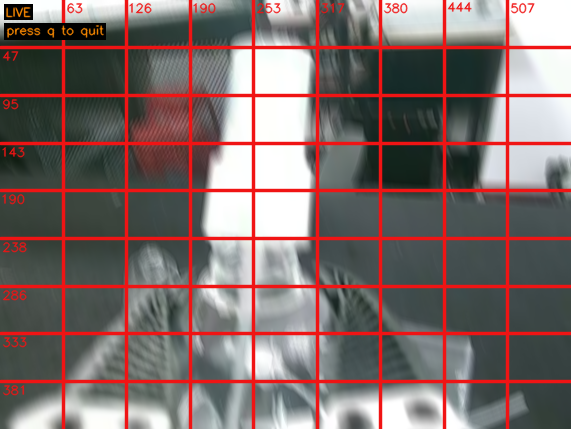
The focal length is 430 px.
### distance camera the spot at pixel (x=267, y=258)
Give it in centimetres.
10.0 cm

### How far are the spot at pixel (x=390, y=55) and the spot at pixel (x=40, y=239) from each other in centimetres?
147.6 cm

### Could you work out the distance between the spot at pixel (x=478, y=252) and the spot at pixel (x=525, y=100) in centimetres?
146.5 cm

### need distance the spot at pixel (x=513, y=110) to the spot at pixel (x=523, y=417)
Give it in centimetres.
160.3 cm

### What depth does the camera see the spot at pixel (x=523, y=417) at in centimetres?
22.5 cm

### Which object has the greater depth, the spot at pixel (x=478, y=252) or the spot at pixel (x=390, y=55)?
the spot at pixel (x=390, y=55)

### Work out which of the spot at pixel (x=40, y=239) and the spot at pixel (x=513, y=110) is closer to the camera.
the spot at pixel (x=40, y=239)

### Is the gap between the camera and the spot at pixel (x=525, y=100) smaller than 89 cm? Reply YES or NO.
NO

